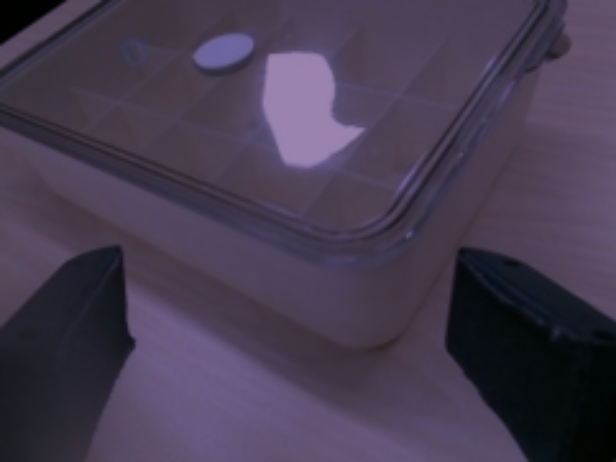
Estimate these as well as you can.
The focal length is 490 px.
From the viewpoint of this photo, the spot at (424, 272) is 21.7 centimeters away.
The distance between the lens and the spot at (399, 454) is 19.8 centimeters.
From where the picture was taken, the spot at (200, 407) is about 22.0 centimeters away.
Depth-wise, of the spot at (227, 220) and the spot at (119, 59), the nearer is the spot at (227, 220).
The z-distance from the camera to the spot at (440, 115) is 26.6 centimeters.
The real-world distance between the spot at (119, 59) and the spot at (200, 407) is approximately 27.5 centimeters.
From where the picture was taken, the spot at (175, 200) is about 19.4 centimeters away.
